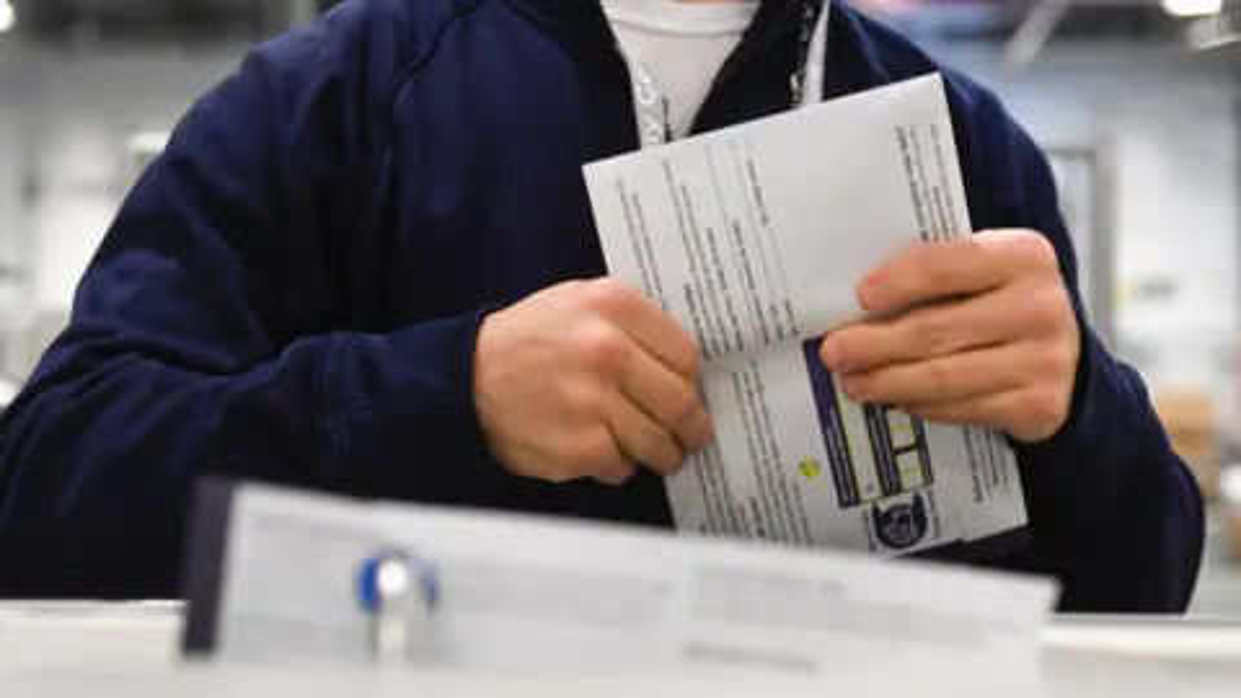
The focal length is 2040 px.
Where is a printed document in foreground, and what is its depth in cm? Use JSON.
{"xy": [583, 593], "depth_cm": 56.1}
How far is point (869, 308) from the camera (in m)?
0.815
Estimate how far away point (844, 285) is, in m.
0.827
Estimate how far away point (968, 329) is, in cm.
81.3
